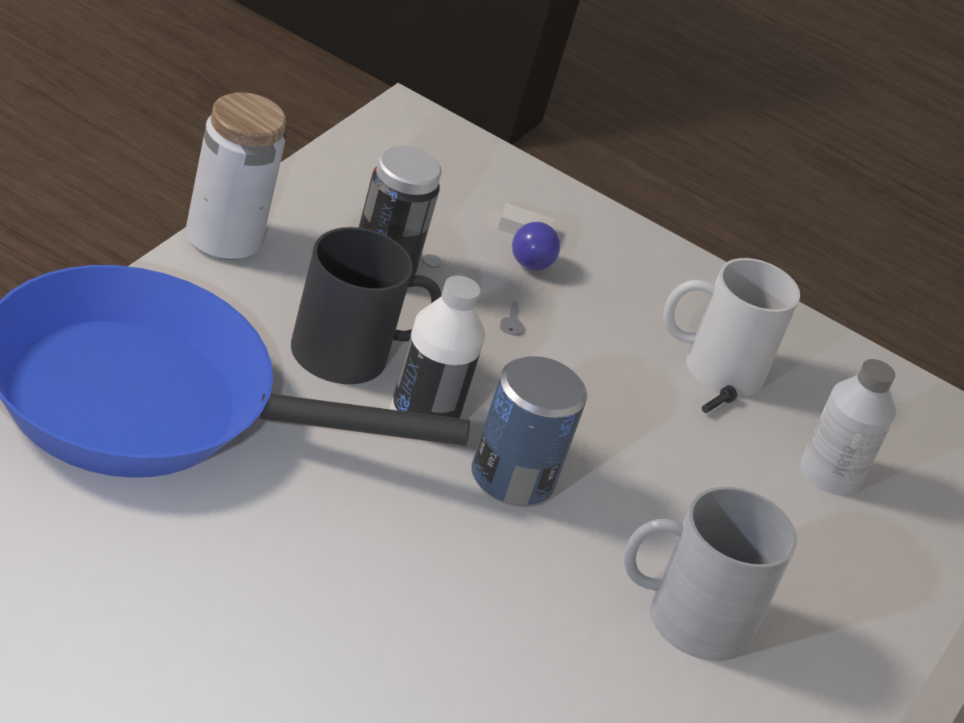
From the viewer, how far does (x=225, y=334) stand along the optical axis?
6.183ft

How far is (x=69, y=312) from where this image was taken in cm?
187.8

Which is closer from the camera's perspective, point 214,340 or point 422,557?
point 422,557

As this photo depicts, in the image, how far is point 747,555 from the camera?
5.890ft

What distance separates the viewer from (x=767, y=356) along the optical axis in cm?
201.4

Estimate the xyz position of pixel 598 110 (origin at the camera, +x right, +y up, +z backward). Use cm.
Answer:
(18.7, 40.5, -354.4)

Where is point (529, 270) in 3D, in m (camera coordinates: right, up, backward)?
(0.046, 0.088, -2.109)

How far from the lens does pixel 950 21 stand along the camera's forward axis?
4083 millimetres

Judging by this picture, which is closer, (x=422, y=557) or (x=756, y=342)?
(x=422, y=557)

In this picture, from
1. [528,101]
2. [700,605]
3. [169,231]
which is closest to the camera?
[700,605]

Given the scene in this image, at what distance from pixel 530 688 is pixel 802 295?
168.9 cm

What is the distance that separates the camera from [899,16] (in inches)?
159.37

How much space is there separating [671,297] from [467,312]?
0.272 m

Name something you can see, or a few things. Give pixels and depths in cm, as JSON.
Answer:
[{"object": "pan", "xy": [153, 374], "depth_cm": 185.8}, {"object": "ball", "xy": [536, 246], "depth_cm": 207.8}]

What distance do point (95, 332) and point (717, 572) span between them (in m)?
0.575

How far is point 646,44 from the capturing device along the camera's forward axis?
374.4cm

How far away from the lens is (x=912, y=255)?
3.440 metres

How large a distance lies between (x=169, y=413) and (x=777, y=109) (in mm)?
2058
